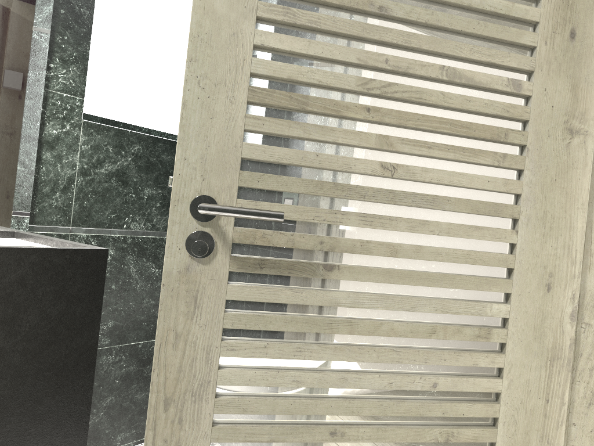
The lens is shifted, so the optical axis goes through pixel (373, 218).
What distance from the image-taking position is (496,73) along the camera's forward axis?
1.34 metres

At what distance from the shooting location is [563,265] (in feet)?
4.51

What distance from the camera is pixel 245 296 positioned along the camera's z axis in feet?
3.85

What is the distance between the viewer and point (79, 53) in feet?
7.07

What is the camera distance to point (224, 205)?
116cm

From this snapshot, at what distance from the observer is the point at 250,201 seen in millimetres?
1172

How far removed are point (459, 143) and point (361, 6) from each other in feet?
1.37

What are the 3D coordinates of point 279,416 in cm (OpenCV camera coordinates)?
(-22, 47, 122)

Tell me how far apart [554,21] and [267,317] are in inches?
42.0

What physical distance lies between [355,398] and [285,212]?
1.62 feet

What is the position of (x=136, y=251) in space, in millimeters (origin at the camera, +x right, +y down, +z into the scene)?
(-1145, 157, 2448)

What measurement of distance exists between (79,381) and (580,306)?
158cm

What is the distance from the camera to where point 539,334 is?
1.36 meters

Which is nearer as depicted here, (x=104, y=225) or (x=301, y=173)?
(x=301, y=173)

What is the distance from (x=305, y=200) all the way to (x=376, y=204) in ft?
0.58

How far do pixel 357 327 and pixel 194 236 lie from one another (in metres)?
0.44

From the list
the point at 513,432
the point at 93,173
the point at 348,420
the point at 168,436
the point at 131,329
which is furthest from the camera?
the point at 131,329

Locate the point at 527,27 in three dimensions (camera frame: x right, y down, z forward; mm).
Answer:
(415, -513, 1359)

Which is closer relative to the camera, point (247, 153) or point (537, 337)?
point (247, 153)

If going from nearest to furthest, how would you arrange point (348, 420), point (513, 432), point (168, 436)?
point (168, 436) → point (348, 420) → point (513, 432)

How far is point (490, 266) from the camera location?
134 centimetres

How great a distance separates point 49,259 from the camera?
60.8 inches
